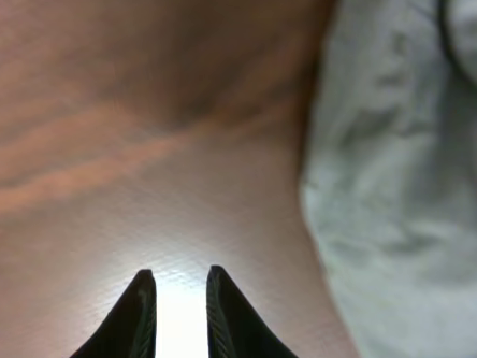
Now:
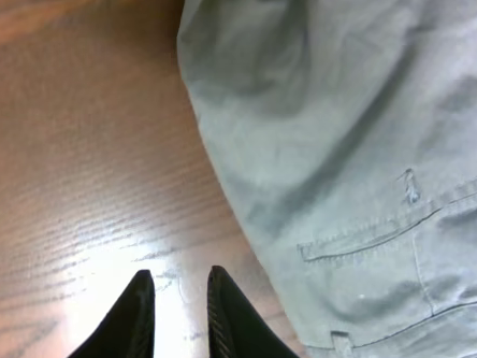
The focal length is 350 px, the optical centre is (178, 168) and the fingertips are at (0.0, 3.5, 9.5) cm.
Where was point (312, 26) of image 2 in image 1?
out of view
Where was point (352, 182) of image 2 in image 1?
out of view
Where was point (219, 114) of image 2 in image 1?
[359, 275]
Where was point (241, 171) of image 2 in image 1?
[386, 336]
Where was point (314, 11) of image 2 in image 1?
out of view
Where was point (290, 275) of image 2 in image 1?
out of view
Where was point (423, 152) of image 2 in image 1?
out of view
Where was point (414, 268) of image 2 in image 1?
out of view
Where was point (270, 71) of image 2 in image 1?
[428, 225]
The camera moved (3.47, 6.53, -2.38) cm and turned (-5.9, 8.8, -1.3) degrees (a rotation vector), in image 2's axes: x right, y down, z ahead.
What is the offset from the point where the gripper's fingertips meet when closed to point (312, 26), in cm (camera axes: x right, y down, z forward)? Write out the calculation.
Match in image 1: out of view, so can't triangulate
Depth ≈ 18.5 cm
Right of the camera = (x - centre x) * depth / focal length = (312 - 178) * 18.5 / 350 = 7.1 cm
Down from the camera = (y - centre y) * depth / focal length = (26 - 168) * 18.5 / 350 = -7.5 cm
From the fingertips = (right, down, depth) - fingertips = (7.1, -7.5, 18.5) - (0.0, 3.5, 9.5) = (7.1, -11.0, 9.0) cm
Between the fingers? no
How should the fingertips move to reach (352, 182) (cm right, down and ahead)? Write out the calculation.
Match in image 1: out of view, so can't triangulate
Depth ≈ 20.7 cm
Right of the camera = (x - centre x) * depth / focal length = (352 - 178) * 20.7 / 350 = 10.3 cm
Down from the camera = (y - centre y) * depth / focal length = (182 - 168) * 20.7 / 350 = 0.8 cm
From the fingertips = (right, down, depth) - fingertips = (10.3, 0.8, 20.7) - (0.0, 3.5, 9.5) = (10.3, -2.7, 11.2) cm
Between the fingers? no
